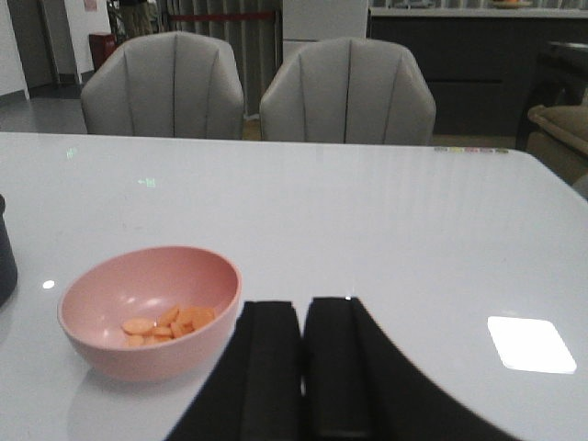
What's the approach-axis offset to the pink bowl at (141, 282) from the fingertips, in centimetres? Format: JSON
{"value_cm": 25.9}
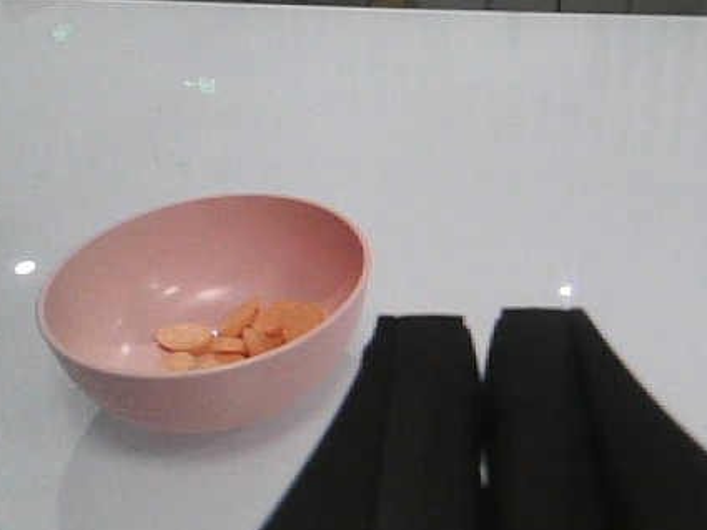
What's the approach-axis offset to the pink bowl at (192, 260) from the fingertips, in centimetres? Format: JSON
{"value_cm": 26.1}
